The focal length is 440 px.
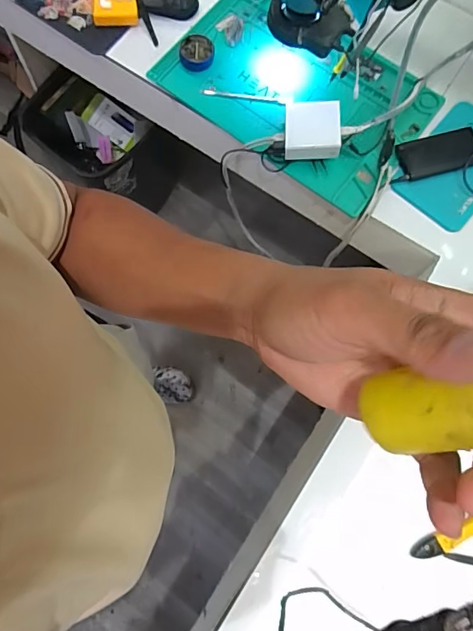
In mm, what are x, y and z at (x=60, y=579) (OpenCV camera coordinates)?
(-104, 150, 247)

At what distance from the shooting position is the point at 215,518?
4.394 feet

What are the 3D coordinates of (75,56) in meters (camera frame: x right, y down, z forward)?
(-0.308, -0.484, 0.775)

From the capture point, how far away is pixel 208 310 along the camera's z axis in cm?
27.9

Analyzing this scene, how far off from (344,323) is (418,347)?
0.104ft

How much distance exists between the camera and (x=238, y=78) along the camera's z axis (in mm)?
766

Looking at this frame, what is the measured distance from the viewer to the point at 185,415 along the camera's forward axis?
1385 millimetres

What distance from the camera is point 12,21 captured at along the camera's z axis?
2.587 ft

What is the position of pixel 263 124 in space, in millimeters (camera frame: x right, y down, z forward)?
(36, -334, 763)

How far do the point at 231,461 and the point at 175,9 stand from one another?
115.7 cm

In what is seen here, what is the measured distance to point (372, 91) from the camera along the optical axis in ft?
2.565

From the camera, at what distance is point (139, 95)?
0.793m

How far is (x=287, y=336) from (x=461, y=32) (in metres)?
0.929

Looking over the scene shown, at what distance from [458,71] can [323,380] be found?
801mm

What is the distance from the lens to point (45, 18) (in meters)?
0.739

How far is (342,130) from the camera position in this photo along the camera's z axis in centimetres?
72.8

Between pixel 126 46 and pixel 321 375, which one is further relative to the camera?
pixel 126 46

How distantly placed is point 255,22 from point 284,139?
27.8 cm

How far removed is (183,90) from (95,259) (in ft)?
1.786

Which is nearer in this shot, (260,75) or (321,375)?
(321,375)
